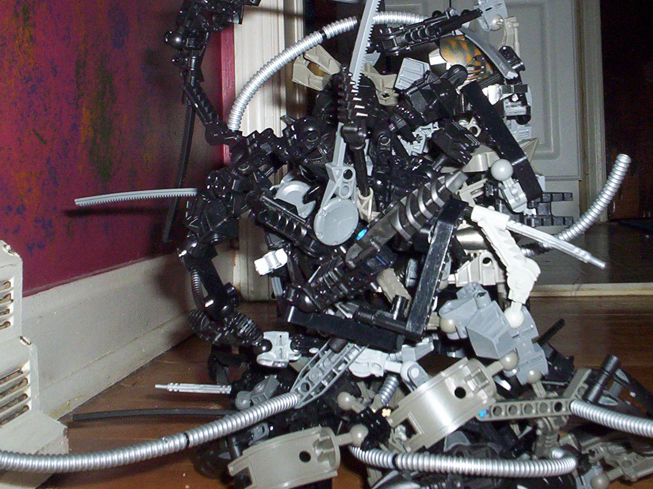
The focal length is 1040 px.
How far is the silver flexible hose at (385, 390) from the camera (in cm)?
55.7
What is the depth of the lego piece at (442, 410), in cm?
46.8
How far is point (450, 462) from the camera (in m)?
0.436
